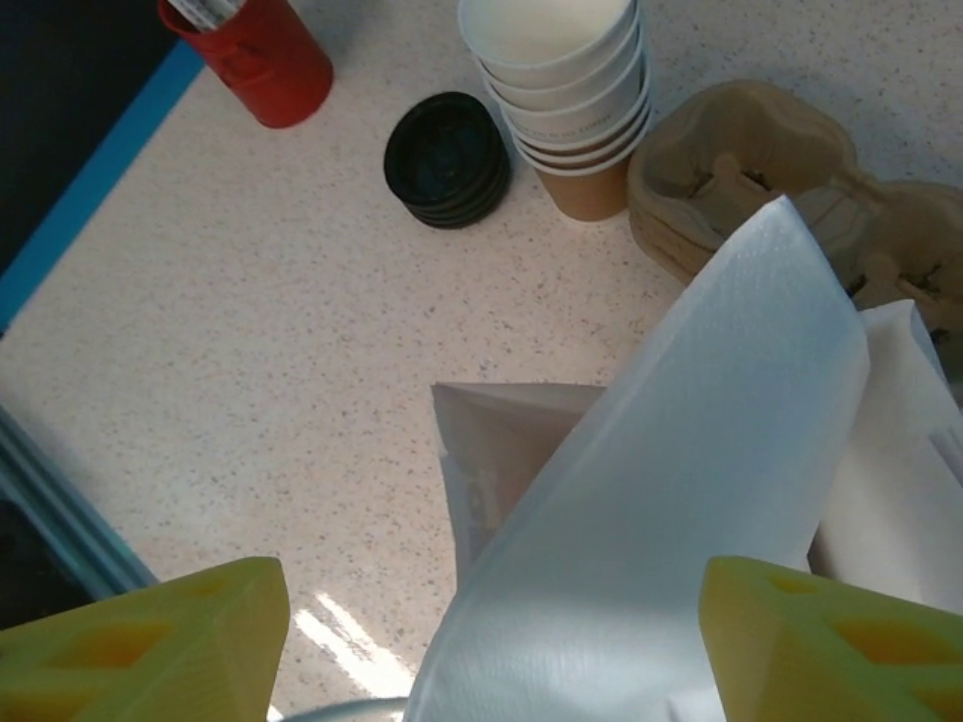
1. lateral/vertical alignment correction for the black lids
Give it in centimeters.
3.0 cm left / 1.8 cm up
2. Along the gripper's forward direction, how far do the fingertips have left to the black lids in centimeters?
38.9 cm
